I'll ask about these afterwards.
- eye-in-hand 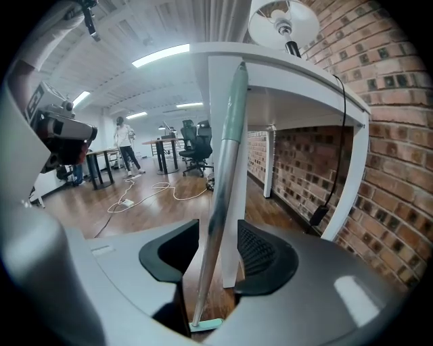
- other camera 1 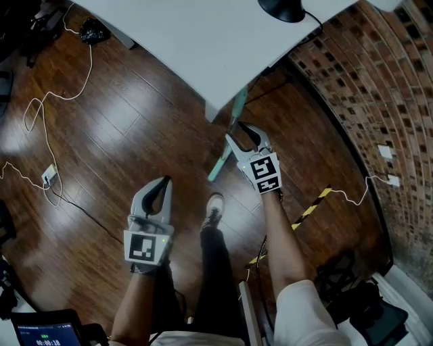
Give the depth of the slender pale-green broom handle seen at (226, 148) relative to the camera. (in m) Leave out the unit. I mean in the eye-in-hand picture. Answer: 0.10
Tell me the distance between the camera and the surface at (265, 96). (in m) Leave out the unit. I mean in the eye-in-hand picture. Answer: 0.15
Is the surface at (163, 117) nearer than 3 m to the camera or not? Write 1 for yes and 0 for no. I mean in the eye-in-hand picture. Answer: 0
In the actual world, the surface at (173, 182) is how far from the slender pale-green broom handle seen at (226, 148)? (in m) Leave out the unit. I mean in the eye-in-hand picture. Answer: 1.72
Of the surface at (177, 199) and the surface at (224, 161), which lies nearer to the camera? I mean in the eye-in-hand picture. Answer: surface at (224, 161)
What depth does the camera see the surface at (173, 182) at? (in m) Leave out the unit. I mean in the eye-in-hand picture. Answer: 1.63
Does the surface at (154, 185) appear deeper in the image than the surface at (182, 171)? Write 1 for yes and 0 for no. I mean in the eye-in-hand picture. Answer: 0
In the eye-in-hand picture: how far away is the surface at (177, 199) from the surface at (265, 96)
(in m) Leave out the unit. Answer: 1.18
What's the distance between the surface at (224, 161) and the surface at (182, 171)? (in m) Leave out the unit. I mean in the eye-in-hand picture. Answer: 2.30
